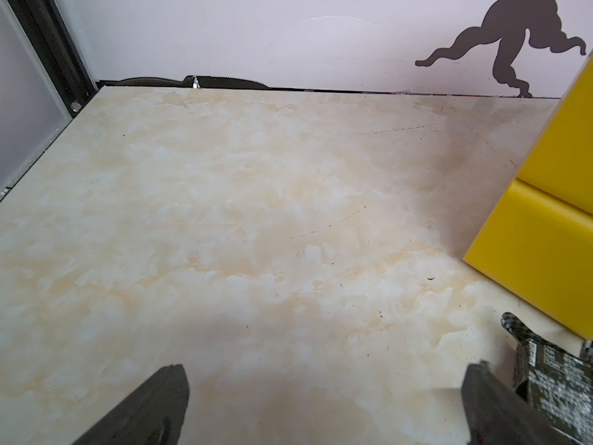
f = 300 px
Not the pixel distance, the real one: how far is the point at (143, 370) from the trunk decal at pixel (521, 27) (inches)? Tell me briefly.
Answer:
Looks like 21.7 inches.
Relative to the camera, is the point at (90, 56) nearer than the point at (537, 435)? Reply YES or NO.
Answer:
NO
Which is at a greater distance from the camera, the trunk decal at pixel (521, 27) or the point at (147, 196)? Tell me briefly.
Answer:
Farther: the trunk decal at pixel (521, 27)
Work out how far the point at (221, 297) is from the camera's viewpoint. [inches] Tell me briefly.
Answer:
Around 7.8 inches.
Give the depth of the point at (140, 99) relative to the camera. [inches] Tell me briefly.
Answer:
13.9 inches, roughly.
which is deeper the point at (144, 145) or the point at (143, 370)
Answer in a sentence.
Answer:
The point at (144, 145) sits farther back.
